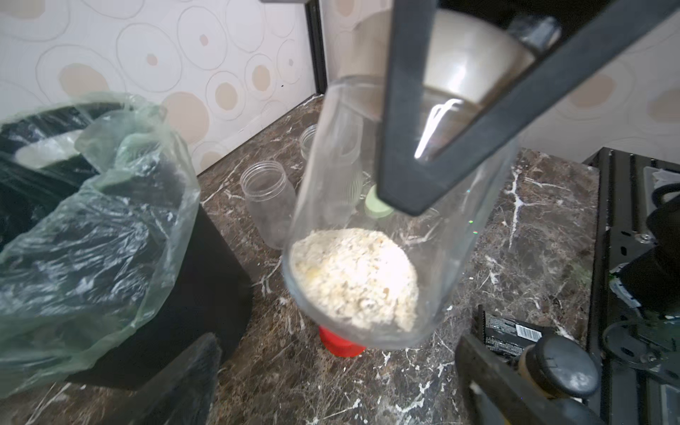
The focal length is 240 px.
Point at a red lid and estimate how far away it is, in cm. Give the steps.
Pixel: (343, 349)
Endpoints: (320, 337), (357, 354)
Apparent span = √((357 − 320)² + (354 − 337)²) = 41 px
Physical span ≈ 5.0 cm
Distance from the camera = focal length × physical span ÷ apparent span = 240 × 5.0 ÷ 41 = 29.3 cm
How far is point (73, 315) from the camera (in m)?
0.122
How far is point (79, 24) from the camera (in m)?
0.364
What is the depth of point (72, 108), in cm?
22.3
